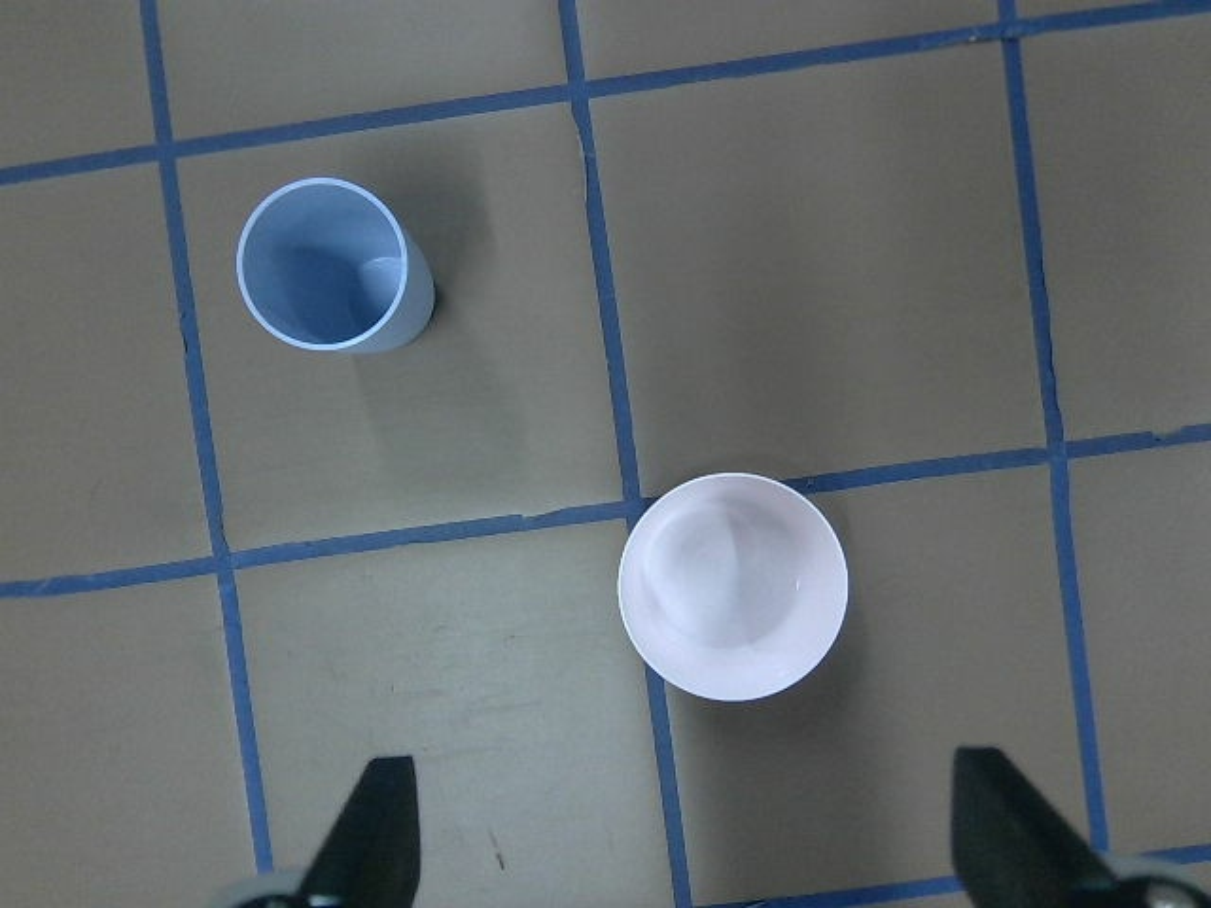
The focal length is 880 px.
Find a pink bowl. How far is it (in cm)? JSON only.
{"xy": [733, 589], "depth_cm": 50.4}
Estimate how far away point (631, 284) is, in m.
0.51
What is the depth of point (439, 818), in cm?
51.5
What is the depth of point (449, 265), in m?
0.51
